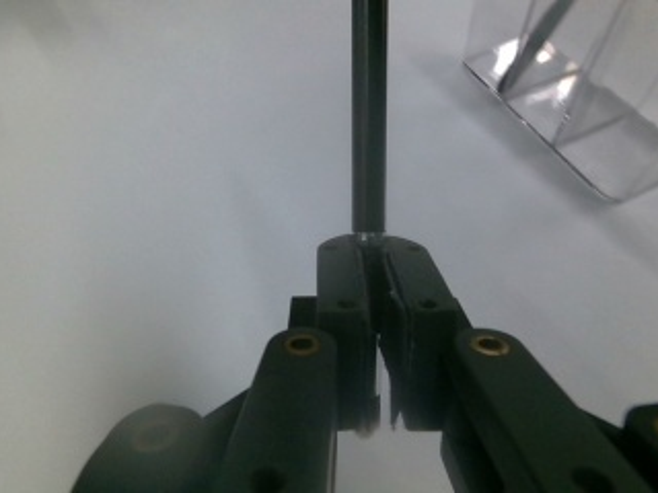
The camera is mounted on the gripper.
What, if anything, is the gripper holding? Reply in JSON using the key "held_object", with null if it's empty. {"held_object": "a thin dark rod, like a pen"}
please estimate depth for the holder at (615,93)
(Unit: cm) Roughly is fine. Format: JSON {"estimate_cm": 18}
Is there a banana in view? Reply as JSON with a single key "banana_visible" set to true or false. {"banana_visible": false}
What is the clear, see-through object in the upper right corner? It is a clear plastic holder with divided compartments.
